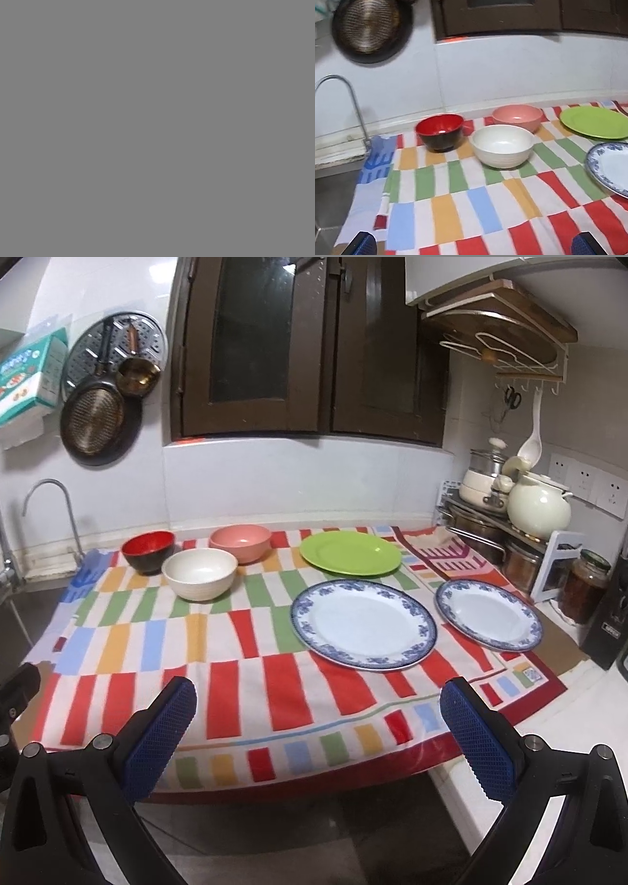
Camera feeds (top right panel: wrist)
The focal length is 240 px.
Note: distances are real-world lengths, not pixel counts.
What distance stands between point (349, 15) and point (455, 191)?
19.96 inches

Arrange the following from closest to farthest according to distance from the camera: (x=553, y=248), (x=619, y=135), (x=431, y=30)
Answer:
(x=553, y=248), (x=619, y=135), (x=431, y=30)

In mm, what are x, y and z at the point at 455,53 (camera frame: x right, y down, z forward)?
(-43, -207, 637)

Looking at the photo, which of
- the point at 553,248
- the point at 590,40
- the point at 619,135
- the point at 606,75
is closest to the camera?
the point at 553,248

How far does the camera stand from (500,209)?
0.364 metres

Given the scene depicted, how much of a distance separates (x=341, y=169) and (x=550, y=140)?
0.572 m

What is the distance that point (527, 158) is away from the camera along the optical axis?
0.493 metres

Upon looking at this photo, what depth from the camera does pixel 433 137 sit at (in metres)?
0.515

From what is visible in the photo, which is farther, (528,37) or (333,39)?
(528,37)

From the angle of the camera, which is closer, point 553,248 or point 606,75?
point 553,248

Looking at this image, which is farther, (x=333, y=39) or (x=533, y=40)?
(x=533, y=40)

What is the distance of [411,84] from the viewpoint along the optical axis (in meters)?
0.649

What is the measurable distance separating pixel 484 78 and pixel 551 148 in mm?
284

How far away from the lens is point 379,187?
1.523 feet

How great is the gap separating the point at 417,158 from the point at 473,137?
0.153 meters

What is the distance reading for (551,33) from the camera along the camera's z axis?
65.4 centimetres

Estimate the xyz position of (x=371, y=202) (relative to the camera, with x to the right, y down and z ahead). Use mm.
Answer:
(-201, 142, 423)

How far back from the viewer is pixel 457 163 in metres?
0.512

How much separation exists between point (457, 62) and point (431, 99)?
0.129 m

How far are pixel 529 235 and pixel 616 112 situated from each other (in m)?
0.544

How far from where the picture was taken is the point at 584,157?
472 millimetres

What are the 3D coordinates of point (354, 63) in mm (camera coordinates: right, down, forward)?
(-324, -191, 595)

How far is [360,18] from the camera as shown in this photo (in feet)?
1.682
